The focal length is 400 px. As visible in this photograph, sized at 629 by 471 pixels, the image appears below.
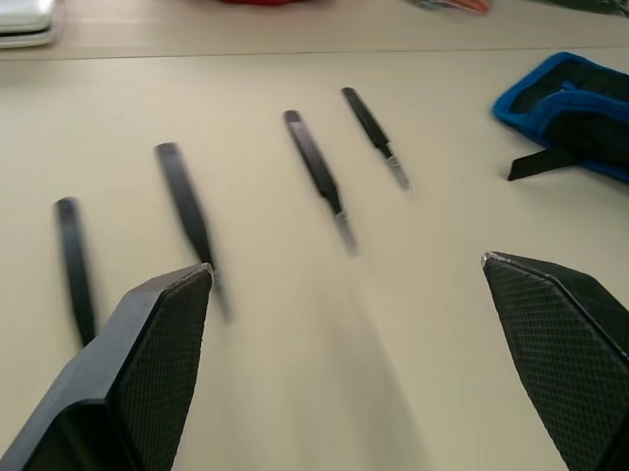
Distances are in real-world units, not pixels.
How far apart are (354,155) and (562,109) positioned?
0.142 meters

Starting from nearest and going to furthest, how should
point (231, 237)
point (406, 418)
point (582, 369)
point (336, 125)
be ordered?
point (582, 369), point (406, 418), point (231, 237), point (336, 125)

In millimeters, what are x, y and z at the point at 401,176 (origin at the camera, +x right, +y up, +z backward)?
(50, 34, -231)

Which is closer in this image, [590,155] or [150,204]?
[150,204]

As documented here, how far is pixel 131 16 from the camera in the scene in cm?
32.5

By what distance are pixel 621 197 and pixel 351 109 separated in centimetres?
18.1

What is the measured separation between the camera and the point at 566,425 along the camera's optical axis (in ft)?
0.232

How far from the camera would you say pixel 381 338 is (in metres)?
0.163

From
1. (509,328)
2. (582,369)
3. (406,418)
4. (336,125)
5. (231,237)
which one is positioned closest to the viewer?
(582,369)

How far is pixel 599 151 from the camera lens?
256mm

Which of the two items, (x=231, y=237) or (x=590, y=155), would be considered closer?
(x=231, y=237)

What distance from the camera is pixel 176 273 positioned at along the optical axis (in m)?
0.090

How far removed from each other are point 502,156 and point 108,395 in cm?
26.5

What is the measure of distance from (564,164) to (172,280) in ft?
0.859

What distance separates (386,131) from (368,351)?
152 mm

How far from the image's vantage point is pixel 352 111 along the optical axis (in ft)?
0.878

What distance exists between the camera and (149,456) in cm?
6.4

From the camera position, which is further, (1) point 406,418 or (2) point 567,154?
(2) point 567,154

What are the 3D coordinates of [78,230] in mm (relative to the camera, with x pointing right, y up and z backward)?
(-103, 2, -173)

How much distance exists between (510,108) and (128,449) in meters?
0.320

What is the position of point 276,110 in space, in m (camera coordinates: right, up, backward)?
(-0.025, 0.080, -0.256)

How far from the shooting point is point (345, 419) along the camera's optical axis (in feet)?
0.462

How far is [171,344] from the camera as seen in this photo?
7.5cm
